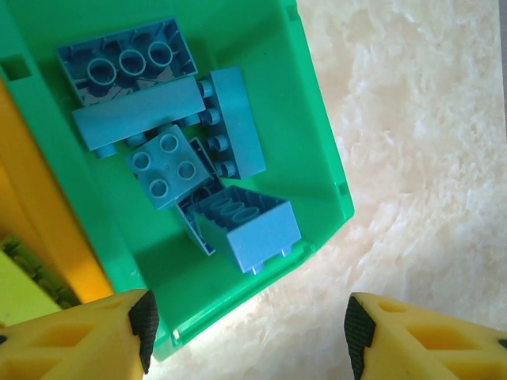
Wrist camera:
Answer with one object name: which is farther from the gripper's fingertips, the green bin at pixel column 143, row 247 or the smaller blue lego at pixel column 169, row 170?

the green bin

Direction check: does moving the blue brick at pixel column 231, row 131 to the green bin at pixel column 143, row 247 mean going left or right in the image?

left

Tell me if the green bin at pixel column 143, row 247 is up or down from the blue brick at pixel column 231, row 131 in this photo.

down

